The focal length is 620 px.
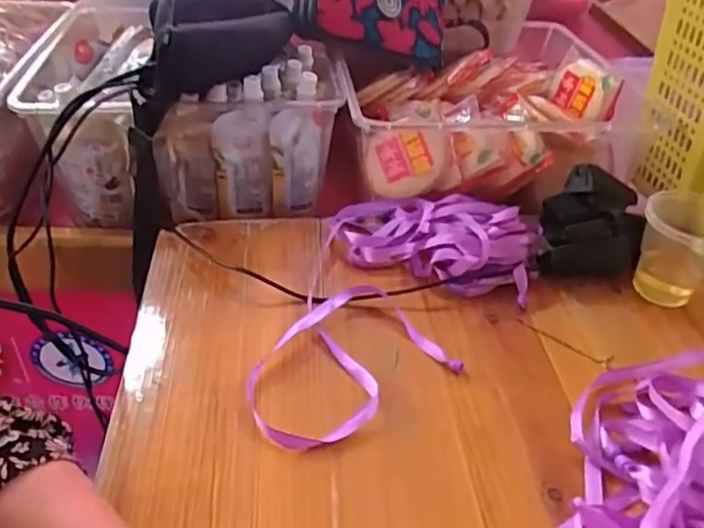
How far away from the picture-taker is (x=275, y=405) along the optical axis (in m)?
0.410

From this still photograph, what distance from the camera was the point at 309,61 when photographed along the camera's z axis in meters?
0.670

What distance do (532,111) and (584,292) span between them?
0.676ft

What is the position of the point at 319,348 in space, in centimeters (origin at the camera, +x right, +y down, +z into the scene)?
(-2.4, 6.1, 45.5)

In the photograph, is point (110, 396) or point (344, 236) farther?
point (110, 396)

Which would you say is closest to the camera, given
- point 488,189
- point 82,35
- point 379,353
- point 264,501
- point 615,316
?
point 264,501

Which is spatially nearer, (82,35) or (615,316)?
(615,316)

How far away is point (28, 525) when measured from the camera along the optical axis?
25.6 cm

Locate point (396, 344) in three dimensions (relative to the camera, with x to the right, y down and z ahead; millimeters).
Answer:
(33, 60, 466)

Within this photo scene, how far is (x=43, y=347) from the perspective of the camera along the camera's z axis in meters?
0.687

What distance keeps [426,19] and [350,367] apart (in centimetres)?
49.5

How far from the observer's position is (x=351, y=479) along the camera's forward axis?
1.225 ft

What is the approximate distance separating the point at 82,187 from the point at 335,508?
0.412 m

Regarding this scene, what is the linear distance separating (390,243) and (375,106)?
0.268 m

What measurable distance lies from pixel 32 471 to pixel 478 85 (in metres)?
0.623

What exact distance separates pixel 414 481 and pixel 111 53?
57.2 centimetres

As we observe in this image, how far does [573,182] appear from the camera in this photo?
580 millimetres

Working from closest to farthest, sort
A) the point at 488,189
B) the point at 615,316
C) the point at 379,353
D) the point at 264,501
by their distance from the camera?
the point at 264,501 < the point at 379,353 < the point at 615,316 < the point at 488,189

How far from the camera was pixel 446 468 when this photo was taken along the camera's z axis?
37.5cm

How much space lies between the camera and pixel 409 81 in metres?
0.739

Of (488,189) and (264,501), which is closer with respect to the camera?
(264,501)

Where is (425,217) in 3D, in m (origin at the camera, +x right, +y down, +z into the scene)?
(0.064, -0.040, 0.547)

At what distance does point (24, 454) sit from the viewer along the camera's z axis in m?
0.289
